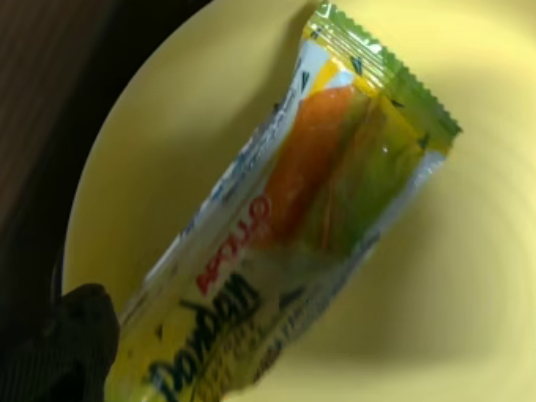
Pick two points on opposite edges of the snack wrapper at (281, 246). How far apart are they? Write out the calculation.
True size ≈ 4.5 cm
Opposite edges: (207, 200), (343, 286)
Size in the image = sqrt((343 - 207)^2 + (286 - 200)^2) = 161 px
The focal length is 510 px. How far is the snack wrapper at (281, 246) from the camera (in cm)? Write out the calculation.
Depth = focal length * true size / size in the image = 510 * 4.5 / 161 = 14.3 cm
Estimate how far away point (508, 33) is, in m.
0.135
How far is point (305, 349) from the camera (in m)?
0.151
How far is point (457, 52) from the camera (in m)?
0.140
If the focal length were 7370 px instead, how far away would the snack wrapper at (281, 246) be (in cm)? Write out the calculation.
Depth = focal length * true size / size in the image = 7370 * 4.5 / 161 = 206.0 cm
